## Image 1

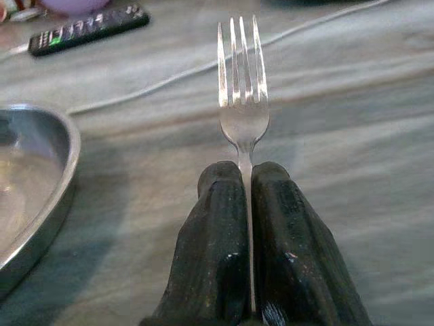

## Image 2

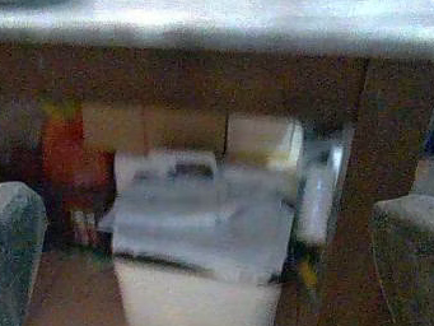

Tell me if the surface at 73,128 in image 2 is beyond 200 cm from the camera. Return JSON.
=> {"value": false}
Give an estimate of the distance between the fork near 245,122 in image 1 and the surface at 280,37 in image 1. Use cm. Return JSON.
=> {"value_cm": 18.0}
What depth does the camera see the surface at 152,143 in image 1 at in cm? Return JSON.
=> {"value_cm": 17.6}
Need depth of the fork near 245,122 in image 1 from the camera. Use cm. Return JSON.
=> {"value_cm": 13.0}
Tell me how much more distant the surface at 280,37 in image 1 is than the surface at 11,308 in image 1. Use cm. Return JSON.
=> {"value_cm": 15.9}
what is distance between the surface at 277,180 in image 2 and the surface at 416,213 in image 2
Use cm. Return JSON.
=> {"value_cm": 96.5}
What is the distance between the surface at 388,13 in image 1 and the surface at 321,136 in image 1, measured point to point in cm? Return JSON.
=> {"value_cm": 20.9}
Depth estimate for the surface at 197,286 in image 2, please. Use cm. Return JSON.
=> {"value_cm": 94.2}
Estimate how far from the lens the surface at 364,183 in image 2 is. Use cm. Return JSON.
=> {"value_cm": 53.9}
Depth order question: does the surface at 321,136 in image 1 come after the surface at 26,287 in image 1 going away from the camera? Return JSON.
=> {"value": true}
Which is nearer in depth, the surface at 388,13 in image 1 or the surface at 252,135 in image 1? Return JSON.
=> {"value": "surface at 252,135 in image 1"}
